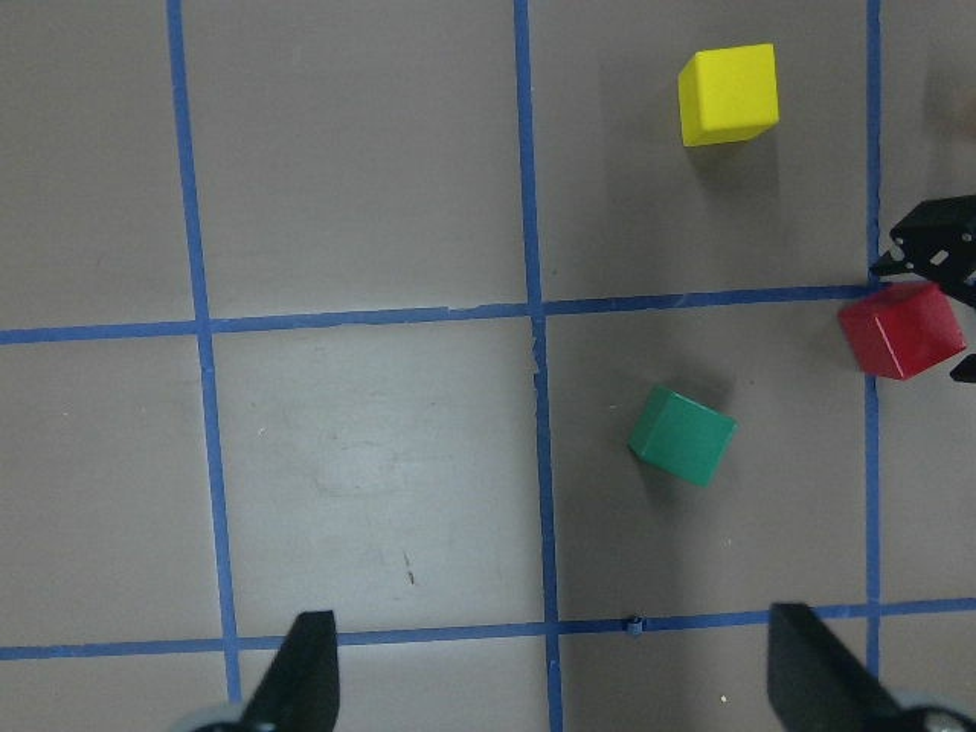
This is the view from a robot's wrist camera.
From the end effector fingertips to the red block it is 40 centimeters.
